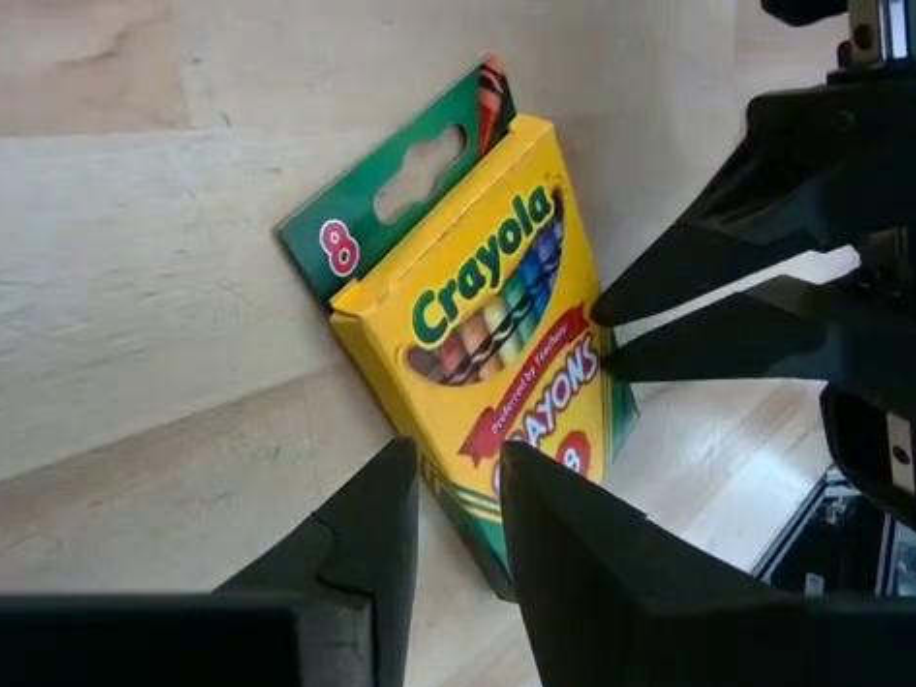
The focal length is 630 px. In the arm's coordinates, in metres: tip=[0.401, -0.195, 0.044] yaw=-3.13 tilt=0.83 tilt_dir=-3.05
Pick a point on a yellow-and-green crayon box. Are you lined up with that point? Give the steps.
Yellow-and-green crayon box: pixel (477, 345)
Where the gripper would land if it went straight down: (352, 422)
Offset right in the image ~ 0.026 m
Offset up in the image ~ 0.013 m
Image right, in the arm's axes = (cos(yaw), sin(yaw)) = (cos(-3.13), sin(-3.13)) = (-1.000, -0.012)
Image up, in the arm's axes = (-sin(yaw), cos(yaw)) = (0.012, -1.000)
Move = offset right * image right + offset up * image up = 0.026 * (-1.000, -0.012) + 0.013 * (0.012, -1.000) = (-0.026, -0.013) m
Goal = tip + move = (0.401, -0.195) + (-0.026, -0.013) = (0.375, -0.208) m
Length of the move = sqrt((-0.026)**2 + (-0.013)**2) = 0.029 m
Lined up (within 0.02 m)? 0.029 >= 0.02, so no
